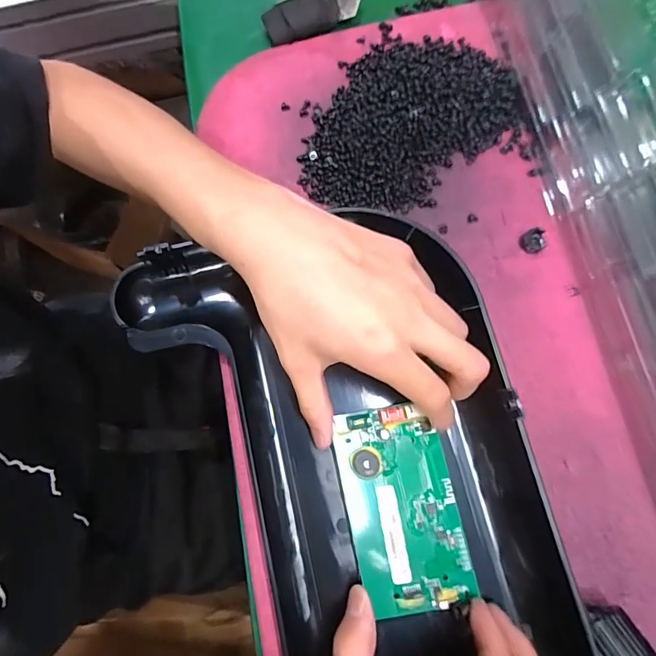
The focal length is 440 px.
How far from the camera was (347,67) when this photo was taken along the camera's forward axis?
12.16 inches

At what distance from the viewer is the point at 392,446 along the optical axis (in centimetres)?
27.1

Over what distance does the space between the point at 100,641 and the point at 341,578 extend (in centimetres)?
67.7

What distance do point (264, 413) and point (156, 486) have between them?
23.4 cm

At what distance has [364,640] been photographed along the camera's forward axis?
24.0cm

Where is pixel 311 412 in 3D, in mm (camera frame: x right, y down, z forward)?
(-12, 46, 255)

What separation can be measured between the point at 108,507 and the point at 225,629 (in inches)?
18.61

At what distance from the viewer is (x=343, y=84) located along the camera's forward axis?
1.011 ft

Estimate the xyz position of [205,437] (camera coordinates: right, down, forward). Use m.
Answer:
(-0.141, 0.121, 0.490)

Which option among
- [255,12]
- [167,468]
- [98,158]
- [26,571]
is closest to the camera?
[98,158]

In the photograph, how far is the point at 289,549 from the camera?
26.7 cm

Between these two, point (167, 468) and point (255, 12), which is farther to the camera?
point (167, 468)

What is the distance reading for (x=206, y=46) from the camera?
0.412m

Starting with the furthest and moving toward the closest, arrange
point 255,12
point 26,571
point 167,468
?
1. point 167,468
2. point 255,12
3. point 26,571

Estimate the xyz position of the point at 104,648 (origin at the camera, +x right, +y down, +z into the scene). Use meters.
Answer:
(-0.363, 0.511, 0.696)

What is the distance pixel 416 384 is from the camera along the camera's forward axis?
0.762ft

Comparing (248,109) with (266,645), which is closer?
(266,645)

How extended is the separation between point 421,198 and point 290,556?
0.236 meters

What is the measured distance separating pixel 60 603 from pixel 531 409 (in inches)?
14.48

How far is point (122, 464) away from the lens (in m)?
0.417

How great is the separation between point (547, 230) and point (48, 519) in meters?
0.406

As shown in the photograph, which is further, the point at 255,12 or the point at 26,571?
the point at 255,12

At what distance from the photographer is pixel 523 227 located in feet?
1.000
